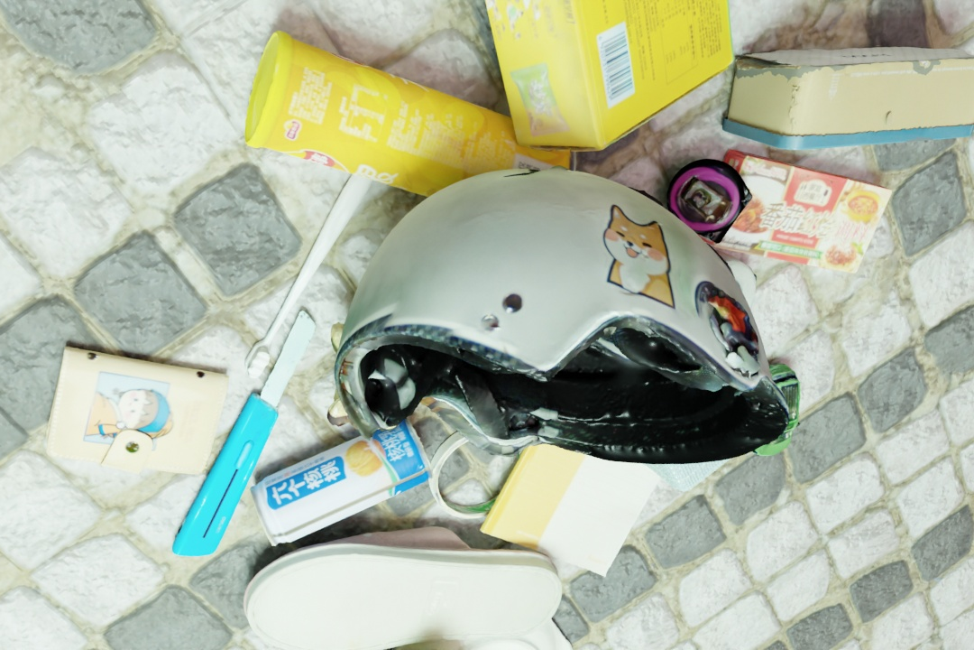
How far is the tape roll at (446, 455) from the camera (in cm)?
70.0
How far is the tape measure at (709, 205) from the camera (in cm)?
62.8
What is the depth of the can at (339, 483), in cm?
64.3
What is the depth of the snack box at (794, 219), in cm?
67.7
